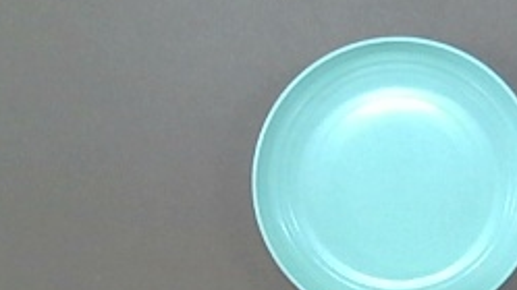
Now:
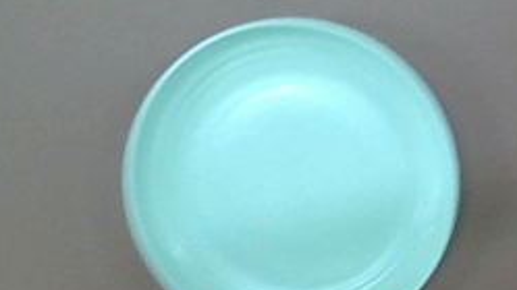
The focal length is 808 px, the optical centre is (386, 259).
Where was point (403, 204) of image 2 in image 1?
[491, 211]
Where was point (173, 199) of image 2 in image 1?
[290, 184]
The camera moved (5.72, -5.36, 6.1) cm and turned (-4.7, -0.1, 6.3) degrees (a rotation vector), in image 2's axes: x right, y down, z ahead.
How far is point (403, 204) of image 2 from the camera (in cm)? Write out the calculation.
Same point in image 1: (491, 211)
Lens distortion: small
Without the rotation = (491, 211) rotated by (4.7, 0.1, -6.3) degrees = (484, 133)
Shift in x = 484 - 403 = 81 px
Pixels from centre = 484 - 386 = 98 px
Depth = (focal length * move right - pixels from centre * move ahead) / shift = (808 * 5.72 - 98 * 6.1) / 81 = (4621.76 - 597.8) / 81 = 4023.96 / 81 = 49.7 cm
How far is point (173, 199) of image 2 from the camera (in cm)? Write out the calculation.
Same point in image 1: (290, 184)
Lens distortion: small
Without the rotation = (290, 184) rotated by (4.7, 0.1, -6.3) degrees = (279, 128)
Shift in x = 279 - 173 = 106 px
Pixels from centre = 279 - 386 = -107 px
Depth = (focal length * move right - pixels from centre * move ahead) / shift = (808 * 5.72 - (-107) * 6.1) / 106 = (4621.76 - (-652.7)) / 106 = 5274.46 / 106 = 49.8 cm
